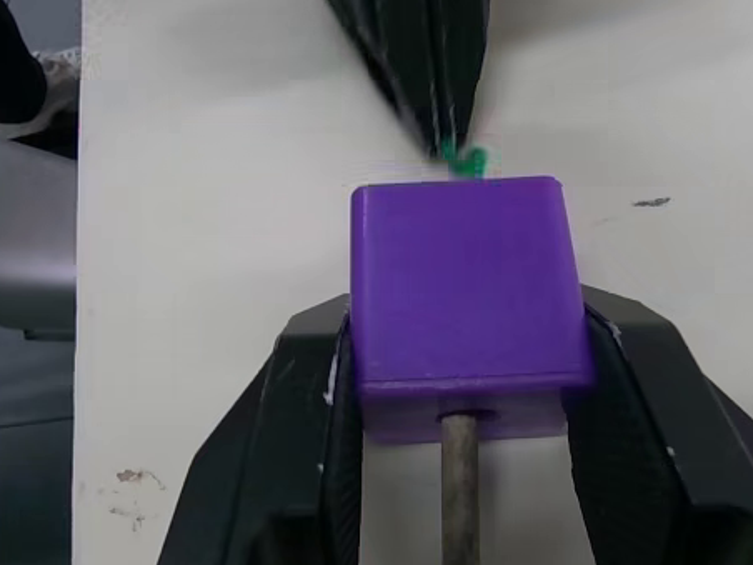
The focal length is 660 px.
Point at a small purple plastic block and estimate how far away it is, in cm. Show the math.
Location: (467, 304)
Opposite edges: (352, 316), (582, 303)
Size in the image = sqrt((582 - 352)**2 + (316 - 303)**2) = 230 px
True size ~ 2.9 cm
Distance from the camera = focal length * true size / size in the image = 660 * 2.9 / 230 = 8.3 cm
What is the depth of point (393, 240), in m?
0.086
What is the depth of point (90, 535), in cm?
9.7
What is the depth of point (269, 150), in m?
0.121
